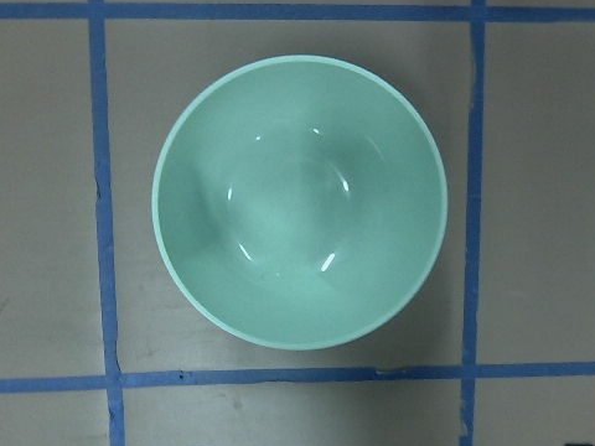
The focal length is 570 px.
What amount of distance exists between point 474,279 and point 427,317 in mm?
41

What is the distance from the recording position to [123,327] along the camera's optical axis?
1.276 ft

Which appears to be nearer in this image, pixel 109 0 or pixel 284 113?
pixel 284 113

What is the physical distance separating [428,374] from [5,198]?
0.992 ft

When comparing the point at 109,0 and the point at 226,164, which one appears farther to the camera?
the point at 109,0

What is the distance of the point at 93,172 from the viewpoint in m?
0.383

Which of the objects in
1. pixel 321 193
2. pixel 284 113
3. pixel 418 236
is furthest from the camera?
pixel 321 193

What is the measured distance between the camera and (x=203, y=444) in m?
0.393

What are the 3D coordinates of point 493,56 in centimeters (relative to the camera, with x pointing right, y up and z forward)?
(12.8, 10.9, 37.3)

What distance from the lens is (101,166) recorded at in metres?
0.383

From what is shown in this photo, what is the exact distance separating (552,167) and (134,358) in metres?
0.308

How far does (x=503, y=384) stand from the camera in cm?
38.6

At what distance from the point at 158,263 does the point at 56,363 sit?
0.096m

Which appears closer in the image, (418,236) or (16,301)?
(418,236)

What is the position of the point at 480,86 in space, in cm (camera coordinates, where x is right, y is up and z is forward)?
(12.0, 9.0, 37.5)

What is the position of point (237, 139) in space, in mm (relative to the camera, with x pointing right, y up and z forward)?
(-35, 49, 346)

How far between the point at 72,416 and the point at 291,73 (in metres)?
0.270

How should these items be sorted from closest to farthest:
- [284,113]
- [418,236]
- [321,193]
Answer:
[418,236], [284,113], [321,193]

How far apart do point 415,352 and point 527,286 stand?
0.089m

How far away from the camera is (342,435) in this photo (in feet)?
1.282

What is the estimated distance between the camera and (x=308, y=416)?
391mm

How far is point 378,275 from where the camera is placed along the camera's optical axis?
337 mm

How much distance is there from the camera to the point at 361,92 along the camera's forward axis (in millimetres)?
312
